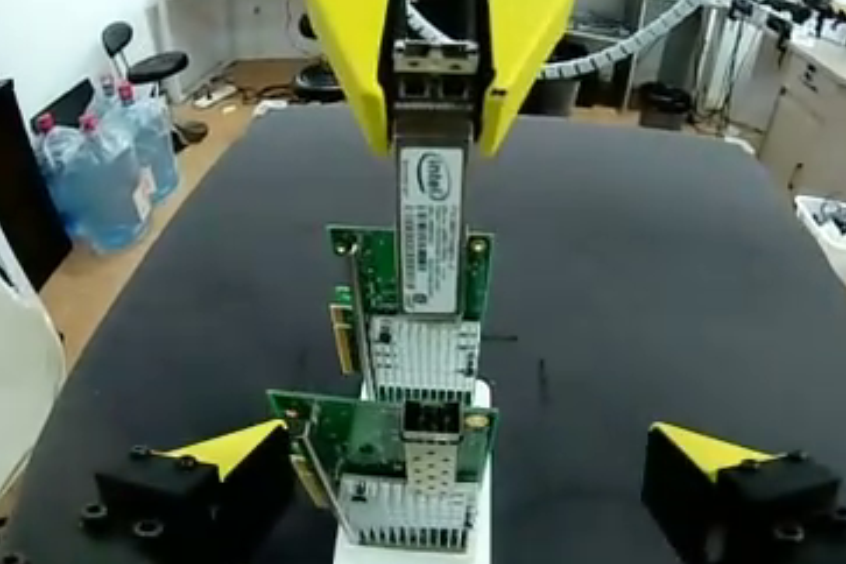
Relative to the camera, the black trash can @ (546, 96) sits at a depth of 229cm.
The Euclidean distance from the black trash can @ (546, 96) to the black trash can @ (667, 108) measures 62cm.
